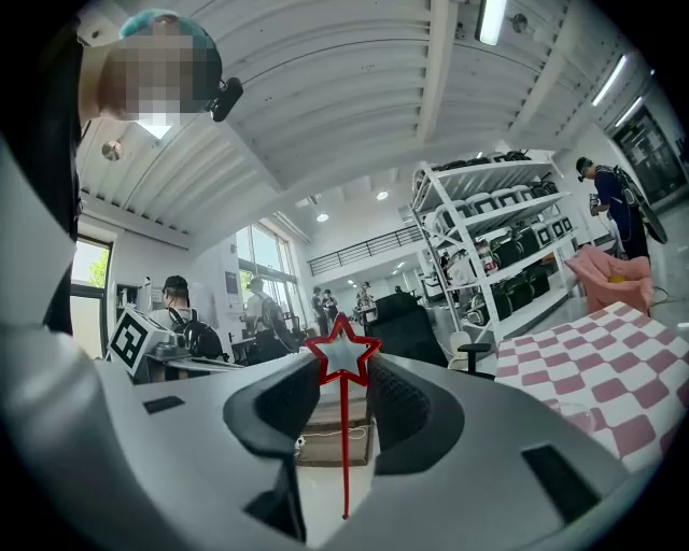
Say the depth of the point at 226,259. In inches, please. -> Approximately 121.5 inches
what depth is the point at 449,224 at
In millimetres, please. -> Approximately 1137 millimetres
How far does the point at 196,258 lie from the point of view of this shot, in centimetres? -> Approximately 239.0 centimetres
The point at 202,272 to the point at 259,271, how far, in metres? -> Approximately 2.128 metres
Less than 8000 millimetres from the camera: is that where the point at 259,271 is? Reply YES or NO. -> YES
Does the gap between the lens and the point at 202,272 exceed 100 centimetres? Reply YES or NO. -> YES
